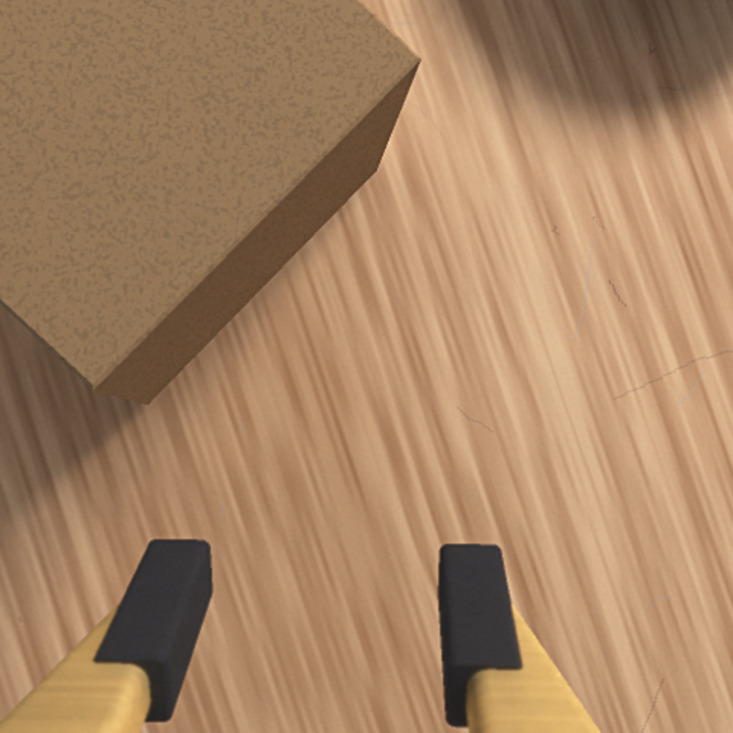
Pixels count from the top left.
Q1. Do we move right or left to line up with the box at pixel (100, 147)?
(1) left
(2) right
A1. (1) left

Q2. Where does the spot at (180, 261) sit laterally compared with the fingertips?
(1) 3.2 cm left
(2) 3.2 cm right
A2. (1) 3.2 cm left

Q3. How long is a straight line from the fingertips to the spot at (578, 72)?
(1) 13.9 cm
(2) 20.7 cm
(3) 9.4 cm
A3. (2) 20.7 cm

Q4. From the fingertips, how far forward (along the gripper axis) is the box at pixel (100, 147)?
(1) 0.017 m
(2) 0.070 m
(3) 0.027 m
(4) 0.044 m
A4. (2) 0.070 m

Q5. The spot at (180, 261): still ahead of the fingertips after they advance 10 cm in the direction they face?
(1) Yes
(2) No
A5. (2) No

